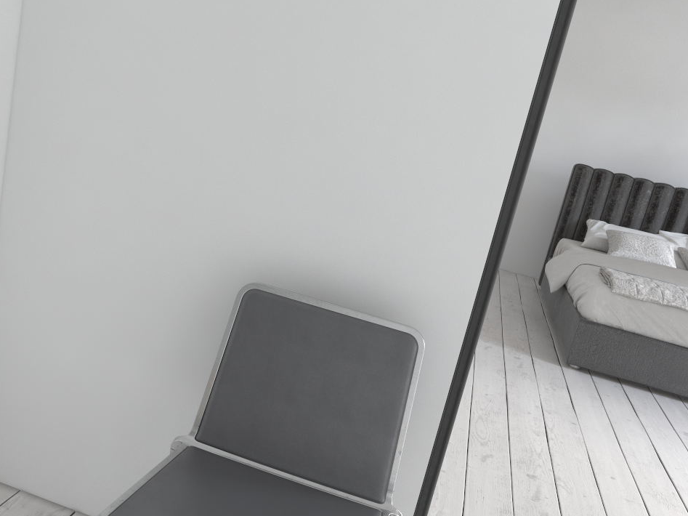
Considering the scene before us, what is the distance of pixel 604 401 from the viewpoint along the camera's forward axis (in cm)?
346

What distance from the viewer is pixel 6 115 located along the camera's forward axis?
157cm

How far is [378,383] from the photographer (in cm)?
134

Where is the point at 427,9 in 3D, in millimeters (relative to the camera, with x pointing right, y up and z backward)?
(172, 512, -1323)

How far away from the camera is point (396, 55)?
1353 mm

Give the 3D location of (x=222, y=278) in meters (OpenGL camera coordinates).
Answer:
(-0.29, -0.05, -1.53)

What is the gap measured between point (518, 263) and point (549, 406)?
10.6 ft

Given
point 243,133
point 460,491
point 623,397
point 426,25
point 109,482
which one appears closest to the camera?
point 426,25

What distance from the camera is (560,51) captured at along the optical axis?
134 cm

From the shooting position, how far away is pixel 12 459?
177 centimetres

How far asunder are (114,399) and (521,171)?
3.83 ft

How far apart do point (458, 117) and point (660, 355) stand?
296cm

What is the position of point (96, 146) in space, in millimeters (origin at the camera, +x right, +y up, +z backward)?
(-593, 268, -1543)

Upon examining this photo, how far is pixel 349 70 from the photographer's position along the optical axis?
4.53 feet

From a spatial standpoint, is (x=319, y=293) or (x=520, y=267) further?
(x=520, y=267)

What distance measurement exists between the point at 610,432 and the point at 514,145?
2240 millimetres

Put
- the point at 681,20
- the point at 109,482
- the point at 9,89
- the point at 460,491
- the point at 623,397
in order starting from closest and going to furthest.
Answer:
1. the point at 9,89
2. the point at 109,482
3. the point at 460,491
4. the point at 623,397
5. the point at 681,20

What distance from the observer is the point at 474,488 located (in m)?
2.32

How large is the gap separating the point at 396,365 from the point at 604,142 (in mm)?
5282

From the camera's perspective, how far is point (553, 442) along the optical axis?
283 centimetres

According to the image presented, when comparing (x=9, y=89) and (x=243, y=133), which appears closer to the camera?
(x=243, y=133)

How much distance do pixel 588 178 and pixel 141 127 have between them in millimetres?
4797

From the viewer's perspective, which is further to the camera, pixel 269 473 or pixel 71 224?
pixel 71 224
